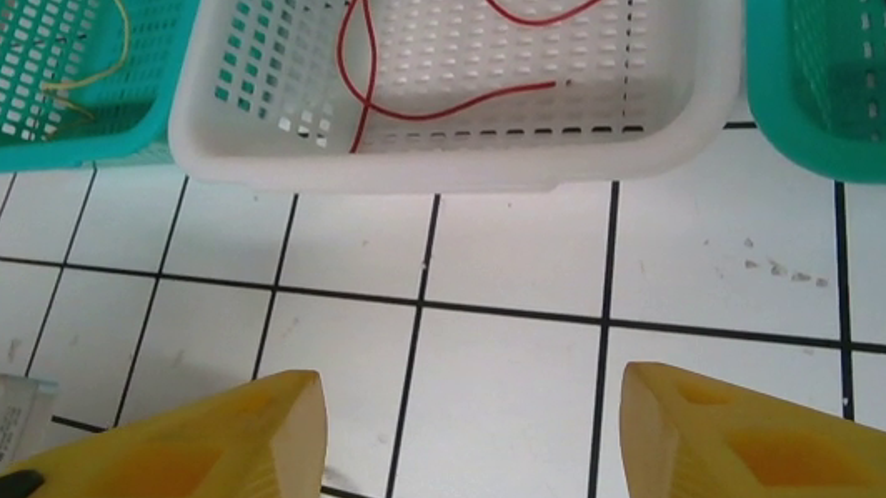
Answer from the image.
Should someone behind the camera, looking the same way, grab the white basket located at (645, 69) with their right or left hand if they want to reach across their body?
Left
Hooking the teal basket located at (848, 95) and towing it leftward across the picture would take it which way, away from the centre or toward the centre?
Toward the centre
